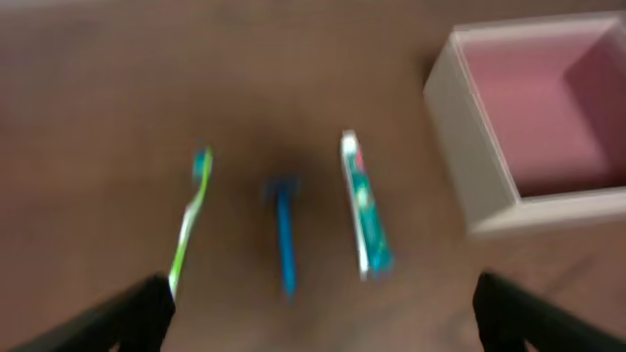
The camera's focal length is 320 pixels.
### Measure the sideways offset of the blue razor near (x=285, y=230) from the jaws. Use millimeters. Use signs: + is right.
-30

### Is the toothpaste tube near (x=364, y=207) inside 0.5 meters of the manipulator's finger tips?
Yes

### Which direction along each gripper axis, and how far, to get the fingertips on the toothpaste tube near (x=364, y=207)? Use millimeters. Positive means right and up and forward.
(51, -100, 208)

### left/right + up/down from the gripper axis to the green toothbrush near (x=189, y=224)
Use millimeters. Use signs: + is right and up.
(-132, -119)

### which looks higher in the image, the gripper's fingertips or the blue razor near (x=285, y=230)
The blue razor near (x=285, y=230)

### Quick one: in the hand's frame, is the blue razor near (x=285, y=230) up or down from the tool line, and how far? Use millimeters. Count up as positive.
-117

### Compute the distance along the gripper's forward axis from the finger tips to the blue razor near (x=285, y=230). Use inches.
7.6

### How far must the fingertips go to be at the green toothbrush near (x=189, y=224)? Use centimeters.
27.2

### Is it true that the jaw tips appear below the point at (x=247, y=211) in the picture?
Yes

